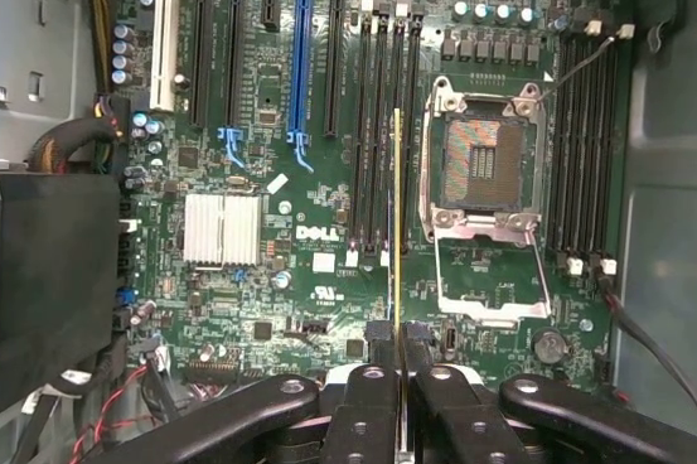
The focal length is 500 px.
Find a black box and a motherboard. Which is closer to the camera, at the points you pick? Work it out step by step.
Black box: pixel (44, 230), depth ≈ 21.8 cm
Motherboard: pixel (362, 153), depth ≈ 30.7 cm
Depths: 21.8 < 30.7
Closer: black box
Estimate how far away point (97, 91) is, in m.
0.298
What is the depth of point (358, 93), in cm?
30.6
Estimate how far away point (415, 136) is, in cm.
30.9
